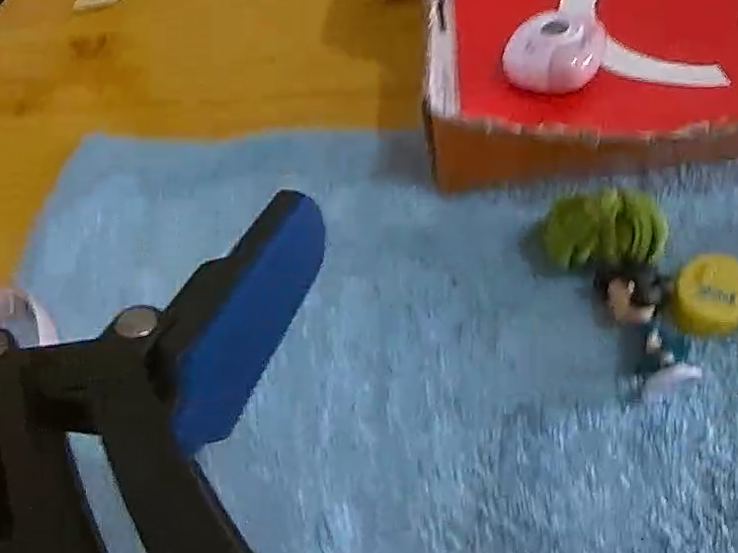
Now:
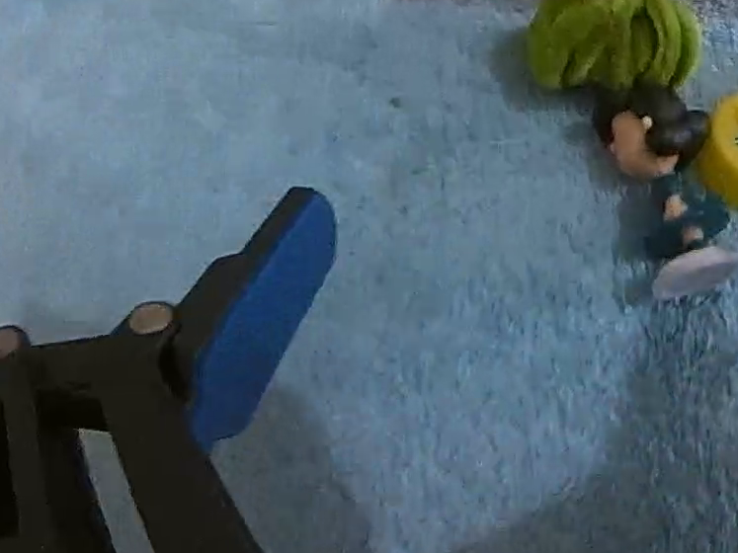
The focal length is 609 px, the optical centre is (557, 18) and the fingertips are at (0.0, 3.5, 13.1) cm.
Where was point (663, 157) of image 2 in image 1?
[644, 307]
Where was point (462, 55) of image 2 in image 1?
[498, 245]
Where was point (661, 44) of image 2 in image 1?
[637, 235]
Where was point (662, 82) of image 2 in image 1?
[639, 260]
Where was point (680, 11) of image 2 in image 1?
[650, 210]
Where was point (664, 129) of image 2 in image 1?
[643, 291]
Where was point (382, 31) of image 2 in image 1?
[436, 229]
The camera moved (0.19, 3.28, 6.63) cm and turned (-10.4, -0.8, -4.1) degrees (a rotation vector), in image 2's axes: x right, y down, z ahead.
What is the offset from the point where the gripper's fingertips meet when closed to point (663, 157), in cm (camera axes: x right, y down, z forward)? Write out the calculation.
Match in image 1: (644, 307)
Lens distortion: too large to triangulate
Estimated depth ≈ 14.2 cm
Right of the camera = (x − centre x) × depth / focal length = (663 − 557) × 14.2 / 609 = 2.5 cm
Down from the camera = (y − centre y) × depth / focal length = (157 − 18) × 14.2 / 609 = 3.2 cm
Offset = (right, down, depth) − fingertips = (2.5, 3.2, 14.2) − (0.0, 3.5, 13.1) = (2.5, -0.3, 1.1) cm
Between the fingers? maybe
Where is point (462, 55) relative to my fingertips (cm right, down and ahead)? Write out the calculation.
Match in image 1: (498, 245)
Lens distortion: too large to triangulate
Estimated depth ≈ 17.0 cm
Right of the camera = (x − centre x) × depth / focal length = (462 − 557) × 17.0 / 609 = -2.7 cm
Down from the camera = (y − centre y) × depth / focal length = (55 − 18) × 17.0 / 609 = 1.0 cm
Offset = (right, down, depth) − fingertips = (-2.7, 1.0, 17.0) − (0.0, 3.5, 13.1) = (-2.7, -2.5, 3.9) cm
Between the fingers? no
